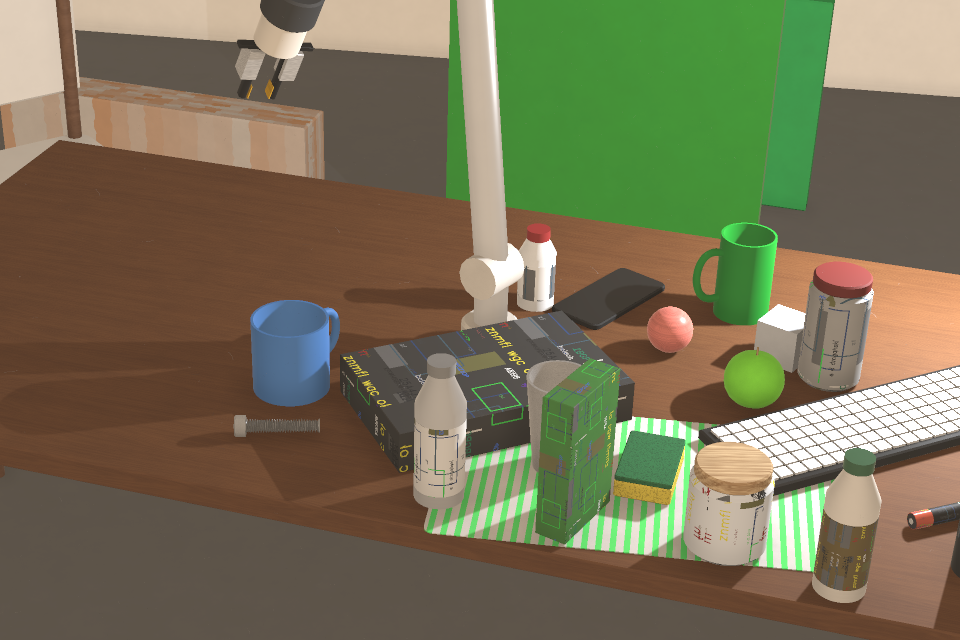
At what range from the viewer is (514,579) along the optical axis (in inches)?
115.22

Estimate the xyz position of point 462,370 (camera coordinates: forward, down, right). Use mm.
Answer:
(1938, 58, -20)

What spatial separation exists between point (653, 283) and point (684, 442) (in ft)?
1.357

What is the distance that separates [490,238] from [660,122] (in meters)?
1.628

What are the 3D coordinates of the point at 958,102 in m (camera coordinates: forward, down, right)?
(4.967, -0.639, 1.406)

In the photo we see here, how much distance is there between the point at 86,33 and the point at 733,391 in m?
3.766

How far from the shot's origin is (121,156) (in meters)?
2.566

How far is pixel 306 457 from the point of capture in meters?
1.867

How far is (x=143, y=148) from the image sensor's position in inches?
158.47

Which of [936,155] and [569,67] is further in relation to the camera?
[936,155]

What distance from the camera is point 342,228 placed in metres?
2.371

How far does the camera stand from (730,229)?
2.160m

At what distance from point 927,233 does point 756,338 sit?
7.418ft

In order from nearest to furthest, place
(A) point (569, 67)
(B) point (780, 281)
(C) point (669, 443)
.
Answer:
(C) point (669, 443)
(B) point (780, 281)
(A) point (569, 67)

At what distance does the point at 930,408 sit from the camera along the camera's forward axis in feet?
6.432

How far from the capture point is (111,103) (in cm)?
399.2
